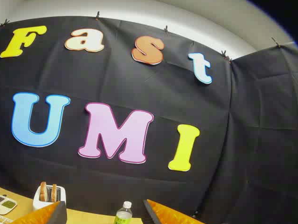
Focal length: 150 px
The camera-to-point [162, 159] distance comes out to 30.6 in.
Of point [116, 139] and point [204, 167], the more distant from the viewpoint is point [204, 167].
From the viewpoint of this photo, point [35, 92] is 24.6 in away.
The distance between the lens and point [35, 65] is 25.5 in.
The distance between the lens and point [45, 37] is 27.3 in.
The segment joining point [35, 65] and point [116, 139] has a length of 25.5 in.
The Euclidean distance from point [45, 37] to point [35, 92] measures 17.1 in.
